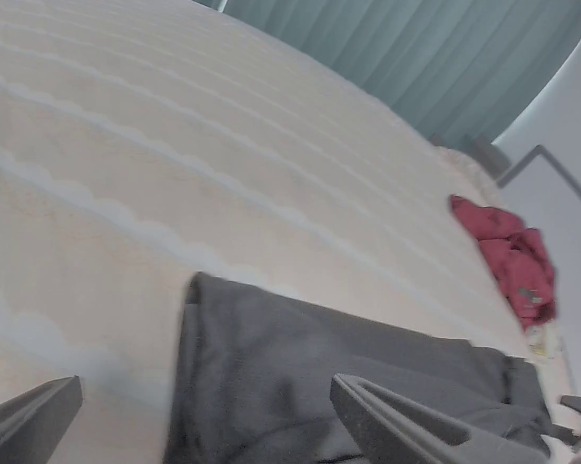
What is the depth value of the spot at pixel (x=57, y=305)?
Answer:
0.085 metres, roughly.
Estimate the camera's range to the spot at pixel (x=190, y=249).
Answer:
It's 0.148 metres away.
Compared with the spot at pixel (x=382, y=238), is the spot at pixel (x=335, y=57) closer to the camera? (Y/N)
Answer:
N
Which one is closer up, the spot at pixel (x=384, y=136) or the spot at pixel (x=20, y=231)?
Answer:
Going with the spot at pixel (x=20, y=231).
